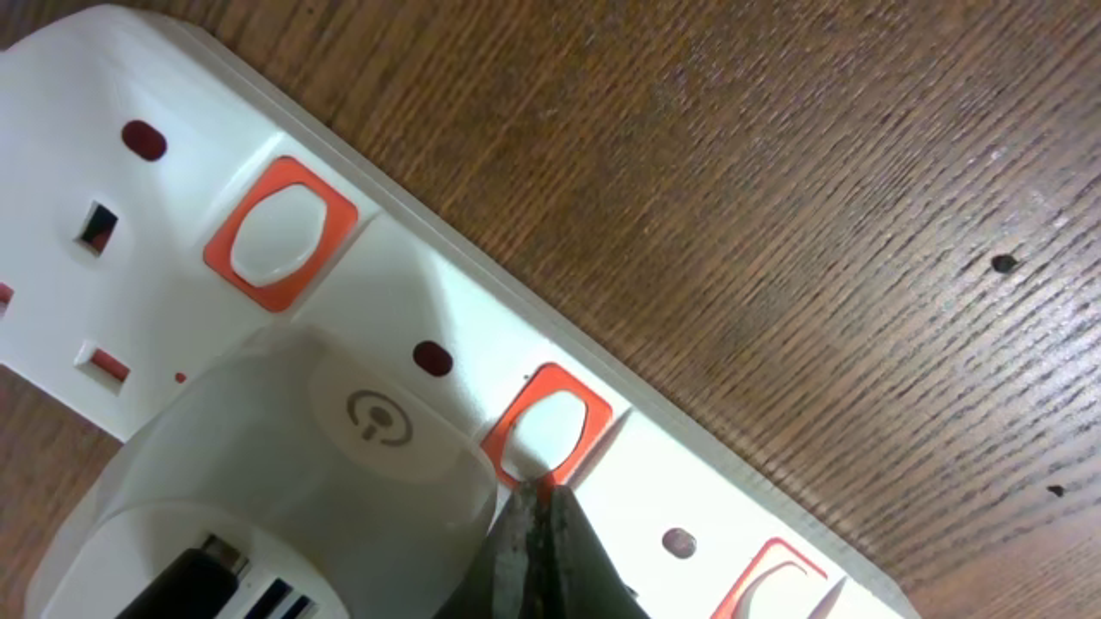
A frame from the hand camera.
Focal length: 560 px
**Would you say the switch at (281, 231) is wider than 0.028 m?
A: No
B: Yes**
A

